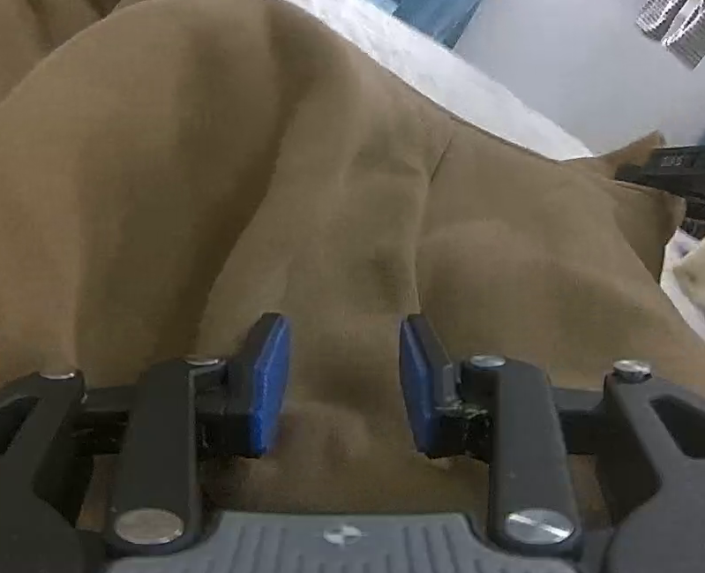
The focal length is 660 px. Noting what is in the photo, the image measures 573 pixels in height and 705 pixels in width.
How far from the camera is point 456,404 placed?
10.3cm

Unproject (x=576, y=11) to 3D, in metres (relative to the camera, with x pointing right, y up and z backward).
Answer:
(0.839, 0.989, -2.203)

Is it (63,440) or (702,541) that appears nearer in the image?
(702,541)

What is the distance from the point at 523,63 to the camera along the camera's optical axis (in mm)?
2347

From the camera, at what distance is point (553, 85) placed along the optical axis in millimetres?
2383

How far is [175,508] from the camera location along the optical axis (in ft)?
0.224

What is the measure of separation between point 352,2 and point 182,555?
0.838m

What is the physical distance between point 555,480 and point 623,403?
2.2 cm

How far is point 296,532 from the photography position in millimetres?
65

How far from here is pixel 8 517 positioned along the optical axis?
0.204 feet

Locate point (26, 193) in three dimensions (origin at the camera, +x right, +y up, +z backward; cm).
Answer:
(-7.3, 1.9, -13.5)

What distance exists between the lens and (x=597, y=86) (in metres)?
2.366

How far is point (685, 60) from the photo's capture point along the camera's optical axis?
179.0cm

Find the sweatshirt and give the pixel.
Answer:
[189,117]

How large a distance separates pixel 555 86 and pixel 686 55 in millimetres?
655

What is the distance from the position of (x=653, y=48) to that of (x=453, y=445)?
2.585 m
